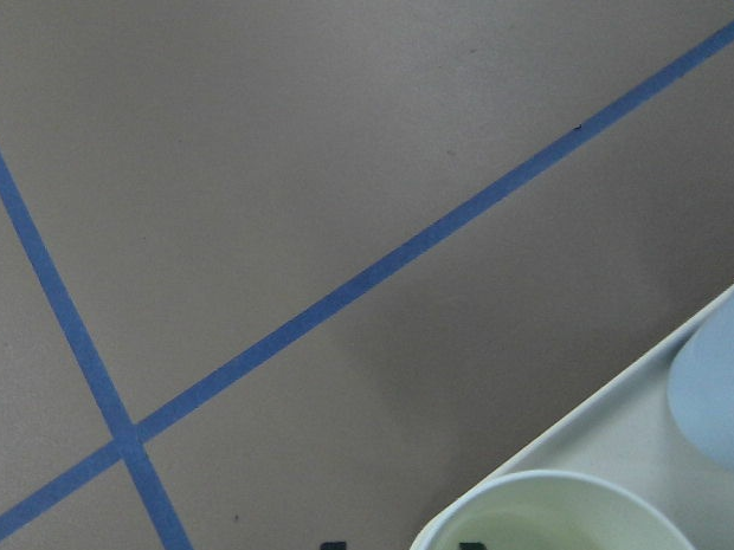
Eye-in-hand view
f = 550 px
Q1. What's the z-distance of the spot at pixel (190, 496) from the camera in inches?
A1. About 9.1 inches from the camera.

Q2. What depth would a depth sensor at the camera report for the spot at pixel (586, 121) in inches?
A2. 11.4 inches, roughly.

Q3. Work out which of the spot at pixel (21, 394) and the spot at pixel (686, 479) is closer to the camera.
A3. The spot at pixel (686, 479) is in front.

